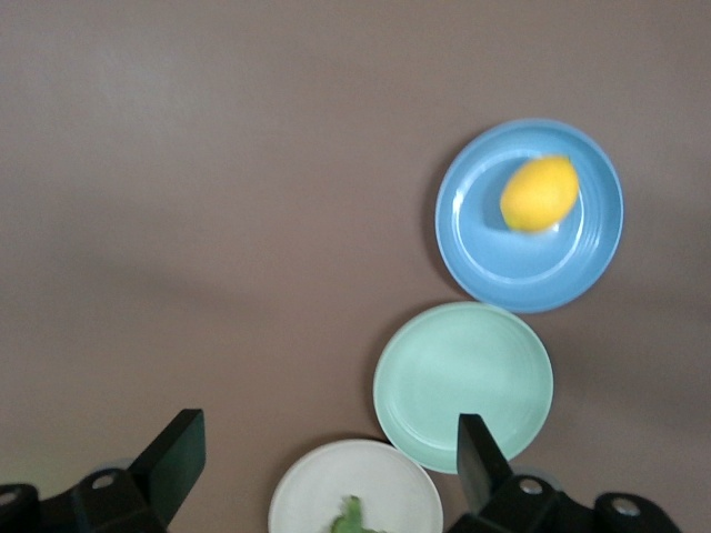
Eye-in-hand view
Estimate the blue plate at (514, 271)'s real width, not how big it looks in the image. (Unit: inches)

approximately 7.8 inches

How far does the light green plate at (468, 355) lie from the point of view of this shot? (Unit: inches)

approximately 18.9 inches

